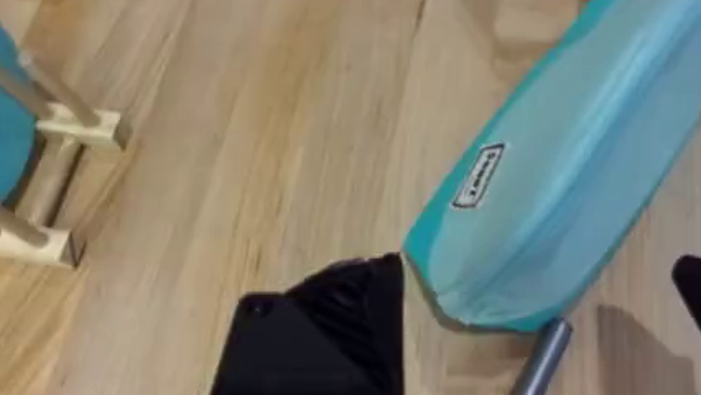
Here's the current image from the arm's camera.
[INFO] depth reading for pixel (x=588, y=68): 0.234 m
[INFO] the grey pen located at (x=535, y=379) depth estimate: 0.256 m
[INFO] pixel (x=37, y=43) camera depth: 0.373 m
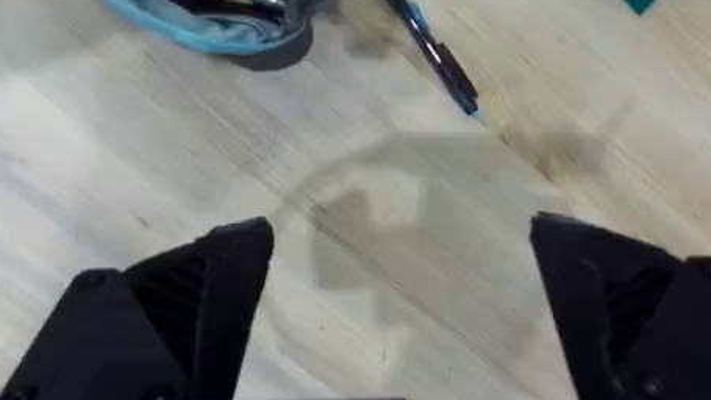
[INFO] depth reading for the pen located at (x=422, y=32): 0.402 m
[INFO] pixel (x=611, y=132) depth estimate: 0.413 m
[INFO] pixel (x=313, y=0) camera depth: 0.376 m
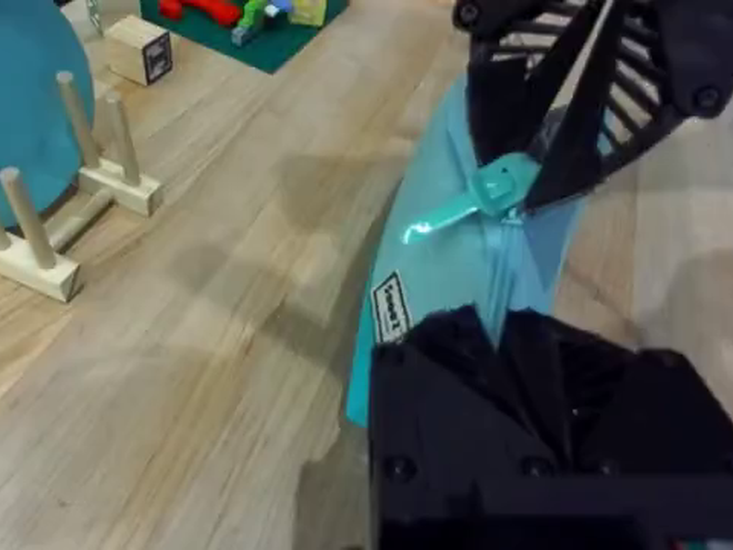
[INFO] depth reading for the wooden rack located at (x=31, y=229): 0.242 m
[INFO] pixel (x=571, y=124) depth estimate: 0.187 m
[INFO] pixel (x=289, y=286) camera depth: 0.301 m
